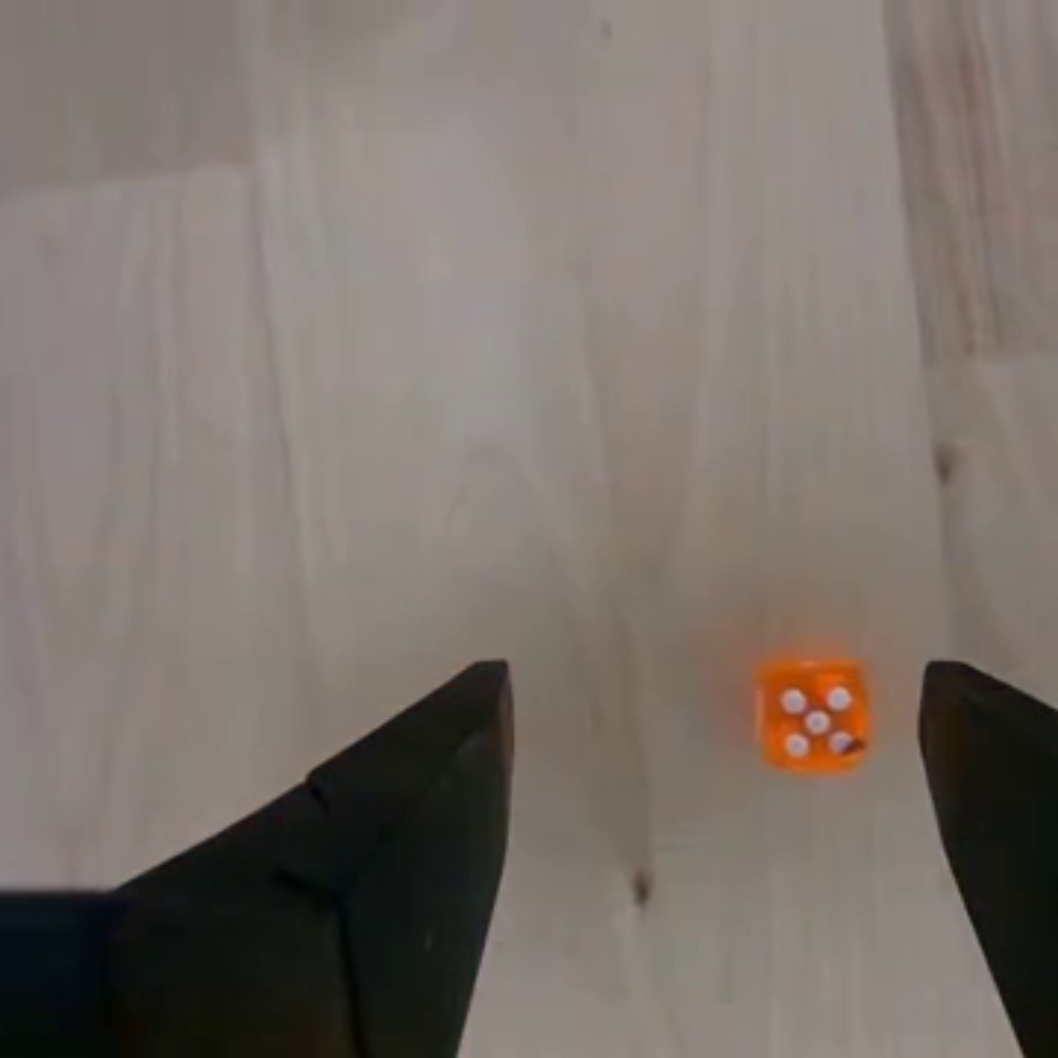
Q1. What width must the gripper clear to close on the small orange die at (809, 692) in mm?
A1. ~16 millimeters

